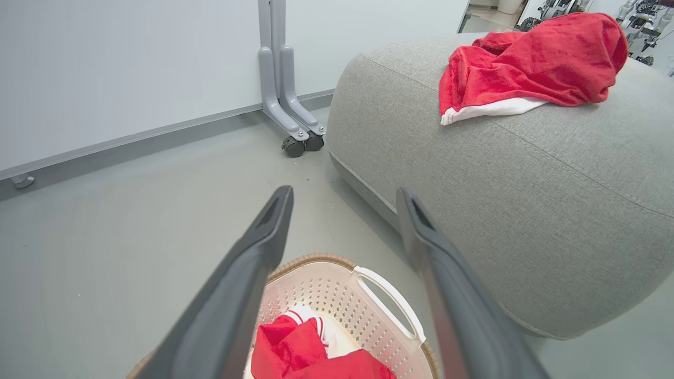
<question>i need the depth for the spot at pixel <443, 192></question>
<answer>approximately 14.8in</answer>
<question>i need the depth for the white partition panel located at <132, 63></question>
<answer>approximately 20.4in</answer>
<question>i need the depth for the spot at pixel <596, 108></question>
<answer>approximately 13.1in</answer>
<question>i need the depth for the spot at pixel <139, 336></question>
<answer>approximately 15.0in</answer>
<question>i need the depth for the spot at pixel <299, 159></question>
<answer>approximately 28.7in</answer>
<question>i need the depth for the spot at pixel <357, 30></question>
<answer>approximately 33.1in</answer>
